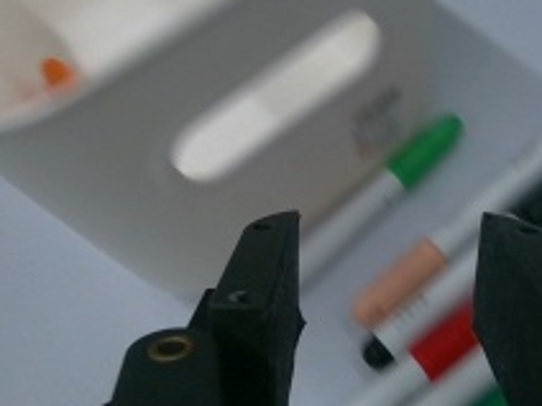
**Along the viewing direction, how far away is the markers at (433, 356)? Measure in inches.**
roughly 8.5 inches

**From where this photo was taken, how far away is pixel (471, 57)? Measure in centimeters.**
roughly 30.2 centimeters

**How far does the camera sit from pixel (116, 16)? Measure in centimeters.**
roughly 38.4 centimeters

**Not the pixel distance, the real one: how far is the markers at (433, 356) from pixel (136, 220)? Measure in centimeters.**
roughly 12.6 centimeters

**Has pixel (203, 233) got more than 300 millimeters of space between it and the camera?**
no

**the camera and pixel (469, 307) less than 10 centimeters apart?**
no

